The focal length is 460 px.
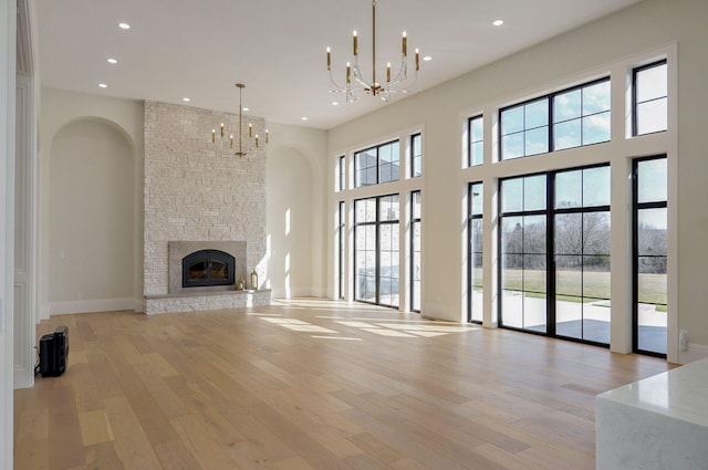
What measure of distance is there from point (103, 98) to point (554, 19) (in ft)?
25.5

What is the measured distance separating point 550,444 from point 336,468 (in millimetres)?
1440

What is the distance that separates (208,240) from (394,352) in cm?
546

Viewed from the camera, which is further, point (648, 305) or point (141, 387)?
point (648, 305)

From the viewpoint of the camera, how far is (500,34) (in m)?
6.12

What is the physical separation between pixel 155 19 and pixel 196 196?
429 cm

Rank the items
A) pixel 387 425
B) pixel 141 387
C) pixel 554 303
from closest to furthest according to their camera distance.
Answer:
pixel 387 425 < pixel 141 387 < pixel 554 303

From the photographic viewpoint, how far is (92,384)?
4395 millimetres

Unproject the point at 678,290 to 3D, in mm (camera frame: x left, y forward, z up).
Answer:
(-3513, 5023, -599)

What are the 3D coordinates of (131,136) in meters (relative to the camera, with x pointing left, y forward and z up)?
(4.30, 8.95, 1.90)

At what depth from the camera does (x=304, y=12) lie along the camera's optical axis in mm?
5555

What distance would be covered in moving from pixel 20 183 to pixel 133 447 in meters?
2.78

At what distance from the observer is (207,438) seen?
317cm

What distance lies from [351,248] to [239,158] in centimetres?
315

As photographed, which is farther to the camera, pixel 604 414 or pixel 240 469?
pixel 240 469

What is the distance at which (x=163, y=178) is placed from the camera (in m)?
9.12

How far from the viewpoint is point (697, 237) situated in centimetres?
489

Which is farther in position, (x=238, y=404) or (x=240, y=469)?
(x=238, y=404)

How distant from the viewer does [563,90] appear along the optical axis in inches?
251

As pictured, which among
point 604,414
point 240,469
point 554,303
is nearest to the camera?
point 604,414

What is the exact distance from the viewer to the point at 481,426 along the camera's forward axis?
3.37 m

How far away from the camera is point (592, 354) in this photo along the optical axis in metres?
5.50

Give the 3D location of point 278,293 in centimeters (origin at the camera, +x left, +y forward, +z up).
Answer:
(178, 1092, -138)
